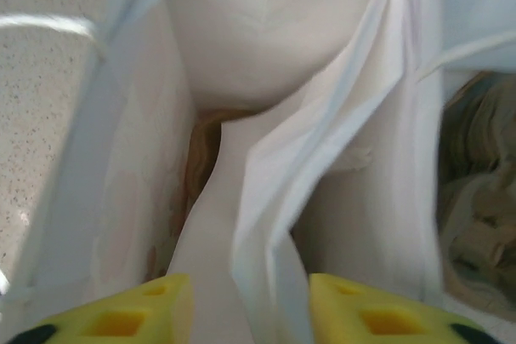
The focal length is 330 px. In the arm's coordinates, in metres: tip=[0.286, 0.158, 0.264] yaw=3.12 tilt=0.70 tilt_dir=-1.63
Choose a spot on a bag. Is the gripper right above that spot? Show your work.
Bag: at (341, 34)
Where the gripper would land: (241, 261)
Error right in the image ≈ 0.053 m
Error up in the image ≈ 0.123 m
Image right, in the arm's axes = (cos(yaw), sin(yaw)) = (cos(3.12), sin(3.12)) = (-1.000, 0.022)
Image up, in the arm's axes = (-sin(yaw), cos(yaw)) = (-0.022, -1.000)
Move = error right * image right + error up * image up = 0.053 * (-1.000, 0.022) + 0.123 * (-0.022, -1.000) = (-0.056, -0.122) m
Goal = tip + move = (0.286, 0.158) + (-0.056, -0.122) = (0.230, 0.036) m
Length of the move = sqrt((-0.056)^2 + (-0.122)^2) = 0.134 m
Lined up (within 0.02 m)? 0.134 >= 0.02, so no
